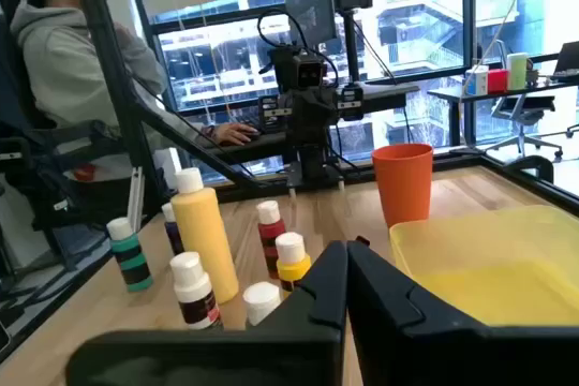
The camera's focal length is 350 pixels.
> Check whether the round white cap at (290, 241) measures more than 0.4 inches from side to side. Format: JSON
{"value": true}
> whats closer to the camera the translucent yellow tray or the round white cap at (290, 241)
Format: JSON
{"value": "round white cap"}
